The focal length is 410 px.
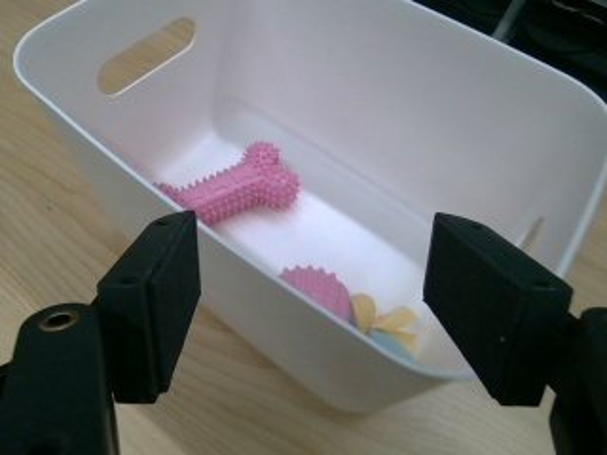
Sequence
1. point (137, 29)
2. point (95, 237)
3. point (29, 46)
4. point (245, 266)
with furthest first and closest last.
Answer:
point (95, 237) > point (137, 29) > point (29, 46) > point (245, 266)

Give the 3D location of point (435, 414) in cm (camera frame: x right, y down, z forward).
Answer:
(8.3, 11.8, 26.4)

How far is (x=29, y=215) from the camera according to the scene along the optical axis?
307 millimetres

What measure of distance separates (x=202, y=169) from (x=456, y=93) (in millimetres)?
197

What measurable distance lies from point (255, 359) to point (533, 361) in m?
0.218

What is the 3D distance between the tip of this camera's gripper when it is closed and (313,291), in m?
0.150

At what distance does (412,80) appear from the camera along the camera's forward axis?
0.886ft

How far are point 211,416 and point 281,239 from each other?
0.130 meters

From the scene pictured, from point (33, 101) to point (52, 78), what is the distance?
19.5 cm

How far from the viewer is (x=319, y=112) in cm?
33.5

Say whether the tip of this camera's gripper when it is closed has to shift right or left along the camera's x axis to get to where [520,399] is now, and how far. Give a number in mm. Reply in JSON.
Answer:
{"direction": "right", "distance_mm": 37}

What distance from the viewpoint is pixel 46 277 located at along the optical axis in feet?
0.928

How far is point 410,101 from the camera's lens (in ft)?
0.917

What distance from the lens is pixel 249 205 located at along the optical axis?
1.025 feet

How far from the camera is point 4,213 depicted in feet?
1.003

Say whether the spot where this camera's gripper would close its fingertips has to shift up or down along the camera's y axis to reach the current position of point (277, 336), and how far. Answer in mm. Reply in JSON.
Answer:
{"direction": "down", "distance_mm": 43}

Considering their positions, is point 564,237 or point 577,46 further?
point 577,46

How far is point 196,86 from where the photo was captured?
0.317 meters

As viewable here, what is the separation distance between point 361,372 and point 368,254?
0.525ft

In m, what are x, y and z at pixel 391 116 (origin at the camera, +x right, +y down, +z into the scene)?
(0.062, -0.079, 0.297)

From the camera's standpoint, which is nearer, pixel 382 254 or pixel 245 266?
pixel 245 266

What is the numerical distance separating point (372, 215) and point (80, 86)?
8.67 inches

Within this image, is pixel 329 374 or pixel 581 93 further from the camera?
pixel 581 93

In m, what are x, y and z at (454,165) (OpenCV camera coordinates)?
(0.103, -0.042, 0.288)

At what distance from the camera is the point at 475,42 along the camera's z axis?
23.3cm

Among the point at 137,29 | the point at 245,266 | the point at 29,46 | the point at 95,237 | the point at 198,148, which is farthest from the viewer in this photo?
the point at 198,148

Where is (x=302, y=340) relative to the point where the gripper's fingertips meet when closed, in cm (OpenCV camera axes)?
(-0.3, 3.9, 6.1)
